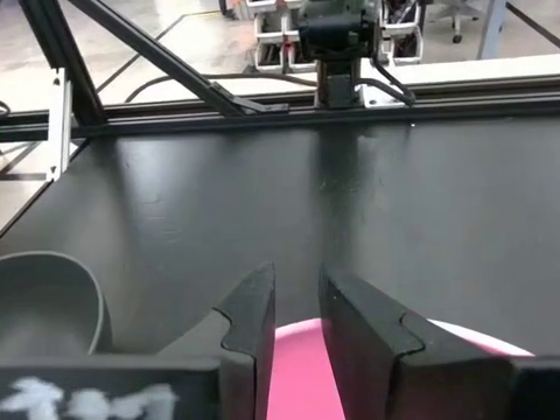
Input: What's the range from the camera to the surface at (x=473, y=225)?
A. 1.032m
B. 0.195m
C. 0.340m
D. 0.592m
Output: C. 0.340m
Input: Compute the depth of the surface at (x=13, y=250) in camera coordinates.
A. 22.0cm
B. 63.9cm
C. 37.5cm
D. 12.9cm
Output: C. 37.5cm
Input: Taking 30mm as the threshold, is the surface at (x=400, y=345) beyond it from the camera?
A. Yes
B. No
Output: A. Yes
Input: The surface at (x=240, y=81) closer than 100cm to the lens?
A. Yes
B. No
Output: A. Yes
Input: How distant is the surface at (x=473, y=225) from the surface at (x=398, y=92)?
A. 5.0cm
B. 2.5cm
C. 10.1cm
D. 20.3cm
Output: D. 20.3cm
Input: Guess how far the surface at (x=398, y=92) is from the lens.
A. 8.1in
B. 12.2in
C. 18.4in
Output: C. 18.4in
